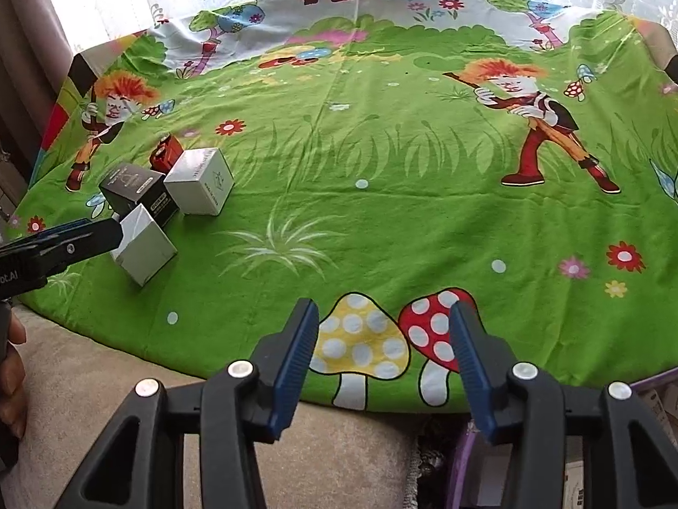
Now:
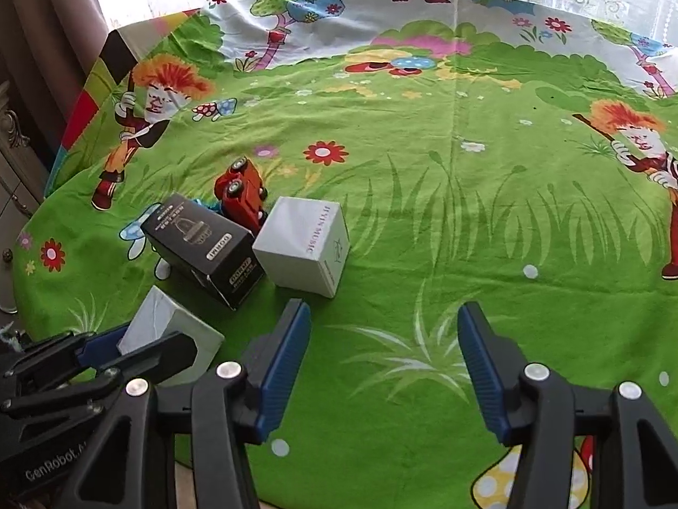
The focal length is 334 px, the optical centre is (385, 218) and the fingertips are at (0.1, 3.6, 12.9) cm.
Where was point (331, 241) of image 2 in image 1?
[211, 171]
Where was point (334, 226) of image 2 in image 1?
[214, 161]
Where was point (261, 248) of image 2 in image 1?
[168, 180]
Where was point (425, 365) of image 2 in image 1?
[270, 251]
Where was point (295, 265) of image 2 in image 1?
[188, 190]
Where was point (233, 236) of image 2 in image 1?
[153, 178]
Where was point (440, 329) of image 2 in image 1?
[284, 226]
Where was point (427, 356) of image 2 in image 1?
[272, 244]
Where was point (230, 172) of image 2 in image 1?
[159, 144]
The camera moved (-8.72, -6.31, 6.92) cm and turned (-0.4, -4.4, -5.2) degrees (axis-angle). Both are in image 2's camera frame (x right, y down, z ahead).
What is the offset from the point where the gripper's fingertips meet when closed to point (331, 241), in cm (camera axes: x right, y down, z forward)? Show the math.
In image 1: (211, 171)
Lens distortion: too large to triangulate
Depth by eye ≈ 18.1 cm
Right of the camera = (x - centre x) * depth / focal length = (331 - 385) * 18.1 / 334 = -2.9 cm
Down from the camera = (y - centre y) * depth / focal length = (241 - 218) * 18.1 / 334 = 1.2 cm
From the fingertips = (right, down, depth) - fingertips = (-2.9, 1.2, 18.1) - (0.1, 3.6, 12.9) = (-3.0, -2.4, 5.2) cm
Would the fingertips close on that exact spot? no
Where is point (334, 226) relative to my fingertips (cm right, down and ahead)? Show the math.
In image 1: (214, 161)
Lens distortion: too large to triangulate
Depth by eye ≈ 18.3 cm
Right of the camera = (x - centre x) * depth / focal length = (334 - 385) * 18.3 / 334 = -2.8 cm
Down from the camera = (y - centre y) * depth / focal length = (226 - 218) * 18.3 / 334 = 0.4 cm
From the fingertips = (right, down, depth) - fingertips = (-2.8, 0.4, 18.3) - (0.1, 3.6, 12.9) = (-2.9, -3.2, 5.4) cm
Would the fingertips close on that exact spot? no
